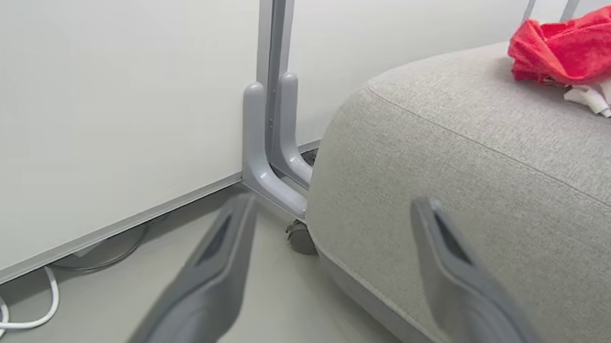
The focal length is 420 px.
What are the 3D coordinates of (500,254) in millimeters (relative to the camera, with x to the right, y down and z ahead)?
(166, 71, 336)

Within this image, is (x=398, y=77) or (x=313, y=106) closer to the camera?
(x=398, y=77)

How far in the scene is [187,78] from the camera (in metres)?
0.570

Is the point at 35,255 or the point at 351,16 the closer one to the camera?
the point at 35,255

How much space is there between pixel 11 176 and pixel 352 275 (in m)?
0.396

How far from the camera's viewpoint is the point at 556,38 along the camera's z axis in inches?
15.15

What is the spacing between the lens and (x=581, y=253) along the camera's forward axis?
0.959 ft

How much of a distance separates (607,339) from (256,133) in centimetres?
55.7

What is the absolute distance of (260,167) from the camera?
0.730 m

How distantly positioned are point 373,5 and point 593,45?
0.481 meters

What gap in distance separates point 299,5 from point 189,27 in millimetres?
196

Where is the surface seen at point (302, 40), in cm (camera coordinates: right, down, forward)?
(-0.4, -22.0, 69.4)

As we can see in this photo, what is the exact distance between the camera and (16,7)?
404mm

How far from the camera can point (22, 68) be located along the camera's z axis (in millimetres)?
431

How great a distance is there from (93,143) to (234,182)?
0.839ft

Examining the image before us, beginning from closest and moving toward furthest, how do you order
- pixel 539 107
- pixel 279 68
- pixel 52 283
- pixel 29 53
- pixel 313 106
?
pixel 539 107
pixel 29 53
pixel 52 283
pixel 279 68
pixel 313 106

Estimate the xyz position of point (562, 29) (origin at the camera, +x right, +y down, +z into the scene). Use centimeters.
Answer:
(26.3, -14.7, 39.9)

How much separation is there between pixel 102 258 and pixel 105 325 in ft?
0.401

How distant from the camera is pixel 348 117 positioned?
0.463 metres

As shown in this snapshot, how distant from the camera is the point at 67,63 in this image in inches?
18.04

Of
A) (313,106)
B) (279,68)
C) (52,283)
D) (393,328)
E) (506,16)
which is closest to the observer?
(393,328)

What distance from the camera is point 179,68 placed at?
55.4 cm

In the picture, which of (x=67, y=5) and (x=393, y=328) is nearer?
(x=67, y=5)
